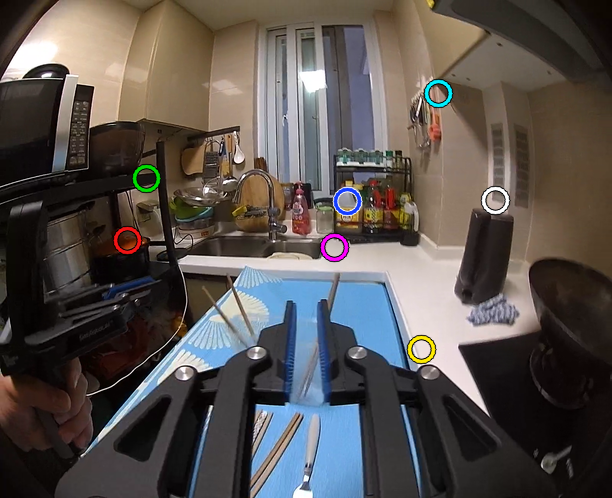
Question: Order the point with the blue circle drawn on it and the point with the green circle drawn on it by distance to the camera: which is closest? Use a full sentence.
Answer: Looking at the point with the blue circle drawn on it and the point with the green circle drawn on it, the camera sits closer to the point with the green circle drawn on it.

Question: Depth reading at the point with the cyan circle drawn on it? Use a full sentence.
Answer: From where the picture was taken, the point with the cyan circle drawn on it is about 24.2 inches away.

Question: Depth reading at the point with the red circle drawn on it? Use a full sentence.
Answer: Relative to the camera, the point with the red circle drawn on it sits at a depth of 26.4 inches.

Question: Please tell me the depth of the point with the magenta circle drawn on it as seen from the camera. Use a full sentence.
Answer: The photo places the point with the magenta circle drawn on it at a depth of 40.7 inches.

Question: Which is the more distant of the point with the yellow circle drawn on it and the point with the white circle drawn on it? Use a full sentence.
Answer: Seen from the camera, of the point with the yellow circle drawn on it and the point with the white circle drawn on it the further one is the point with the white circle drawn on it.

